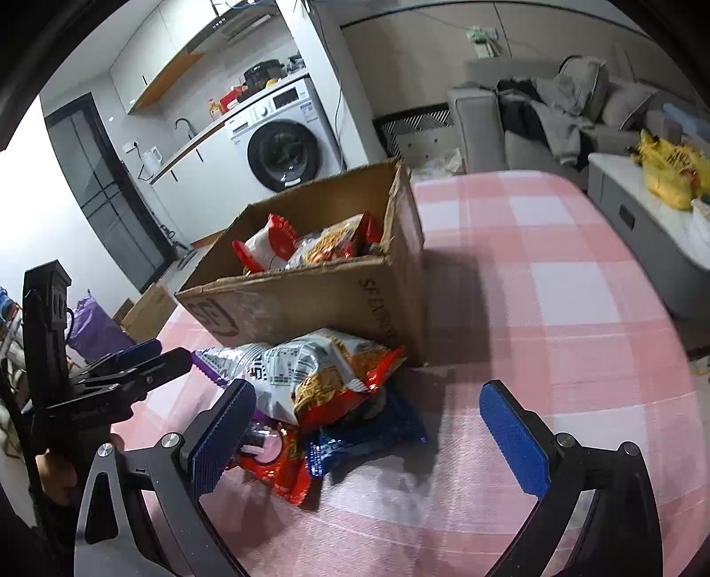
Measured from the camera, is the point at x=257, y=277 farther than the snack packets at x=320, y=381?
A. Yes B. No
A
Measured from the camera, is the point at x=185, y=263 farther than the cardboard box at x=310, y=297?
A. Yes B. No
A
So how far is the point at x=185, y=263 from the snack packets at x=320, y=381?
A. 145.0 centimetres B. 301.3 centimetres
B
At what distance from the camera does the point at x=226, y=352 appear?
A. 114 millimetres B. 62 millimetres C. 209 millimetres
C
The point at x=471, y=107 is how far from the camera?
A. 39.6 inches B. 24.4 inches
A
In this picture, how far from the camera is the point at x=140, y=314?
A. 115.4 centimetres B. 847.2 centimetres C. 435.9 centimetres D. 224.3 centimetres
A
